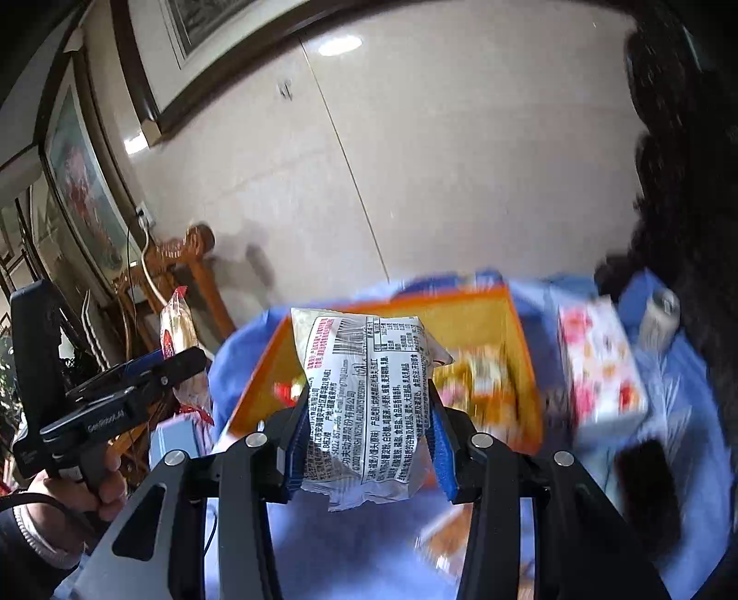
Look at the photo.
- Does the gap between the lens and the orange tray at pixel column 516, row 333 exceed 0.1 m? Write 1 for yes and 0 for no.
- 1
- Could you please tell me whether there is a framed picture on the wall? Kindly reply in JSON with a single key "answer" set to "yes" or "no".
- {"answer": "yes"}
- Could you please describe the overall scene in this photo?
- A black gripper holds a white printed packet in front of an open orange box with more packets inside, on a table covered with a blue cloth. A floral-patterned box, a can and a dark object lie to the right, while a hand holds another black gripper device on the left. Behind them are a pale tiled wall with framed pictures and a carved wooden chair.
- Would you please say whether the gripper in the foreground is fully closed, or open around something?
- Open, around an object.
